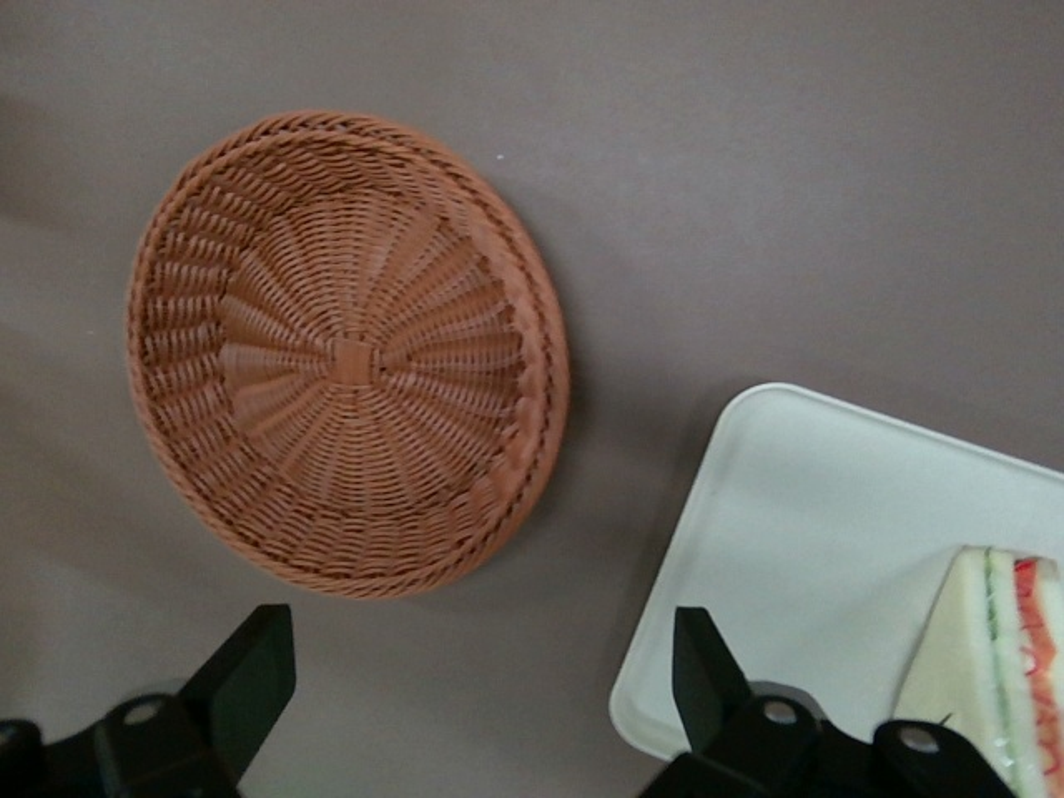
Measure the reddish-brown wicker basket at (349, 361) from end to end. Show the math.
Real size ≈ 28.7 cm
Edges: (348, 115), (348, 594)
Size in the image = 594 - 115 = 479 px
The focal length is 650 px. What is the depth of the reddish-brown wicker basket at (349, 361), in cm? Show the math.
Distance = focal length * real size / size in the image = 650 * 28.7 / 479 = 38.9 cm
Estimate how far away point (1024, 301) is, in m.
0.345
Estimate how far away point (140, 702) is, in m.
0.105
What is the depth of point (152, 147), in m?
0.447
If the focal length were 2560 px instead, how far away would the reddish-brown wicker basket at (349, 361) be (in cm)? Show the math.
Distance = focal length * real size / size in the image = 2560 * 28.7 / 479 = 153.4 cm
